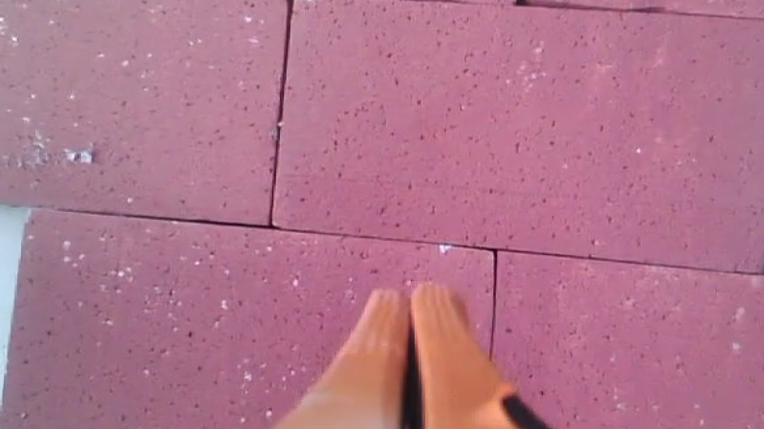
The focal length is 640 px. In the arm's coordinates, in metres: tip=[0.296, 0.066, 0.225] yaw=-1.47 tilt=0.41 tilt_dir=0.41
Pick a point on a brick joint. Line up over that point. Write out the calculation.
Brick joint: at (493, 285)
Going straight down, the gripper lands at: (460, 244)
Error right in the image ≈ 0.016 m
Error up in the image ≈ -0.019 m
Image right, in the arm's axes = (cos(yaw), sin(yaw)) = (cos(-1.47), sin(-1.47)) = (0.101, -0.995)
Image up, in the arm's axes = (-sin(yaw), cos(yaw)) = (0.995, 0.101)
Move = error right × image right + error up × image up = 0.016 × (0.101, -0.995) + (-0.019) × (0.995, 0.101) = (-0.017, -0.018) m
Goal = tip + move = (0.296, 0.066) + (-0.017, -0.018) = (0.279, 0.048) m
Distance to move = √((-0.017)² + (-0.018)²) = 0.025 m
Lined up before the move (within 0.02 m)? 0.025 ≥ 0.02, so no
